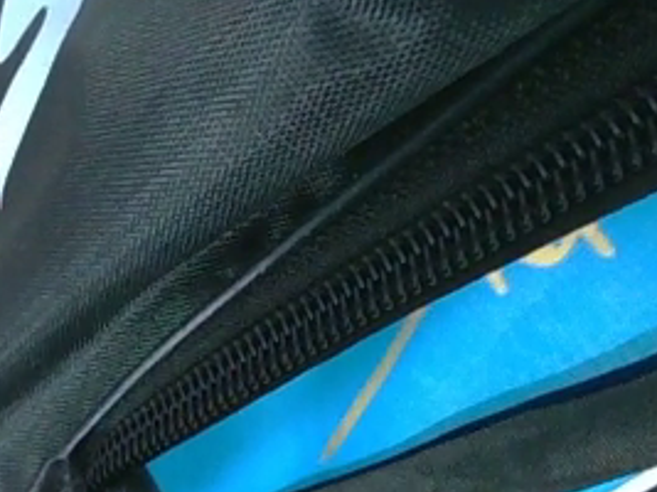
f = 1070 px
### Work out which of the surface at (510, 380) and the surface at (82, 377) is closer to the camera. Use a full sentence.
Weighing the surface at (510, 380) against the surface at (82, 377) for camera distance, the nearer is the surface at (82, 377).

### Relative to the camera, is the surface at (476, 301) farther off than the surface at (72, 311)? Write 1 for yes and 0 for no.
1

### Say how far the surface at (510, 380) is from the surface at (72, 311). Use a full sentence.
From the surface at (510, 380) to the surface at (72, 311) it is 9.4 cm.

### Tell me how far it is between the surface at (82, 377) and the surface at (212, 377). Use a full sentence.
A string stretched from the surface at (82, 377) to the surface at (212, 377) would measure 2.1 cm.

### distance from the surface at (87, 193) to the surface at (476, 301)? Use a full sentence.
From the surface at (87, 193) to the surface at (476, 301) it is 8.8 cm.

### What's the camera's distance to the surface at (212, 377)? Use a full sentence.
The picture puts the surface at (212, 377) at a depth of 13.0 cm.

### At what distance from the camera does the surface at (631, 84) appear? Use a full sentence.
The camera is separated from the surface at (631, 84) by 11.8 cm.

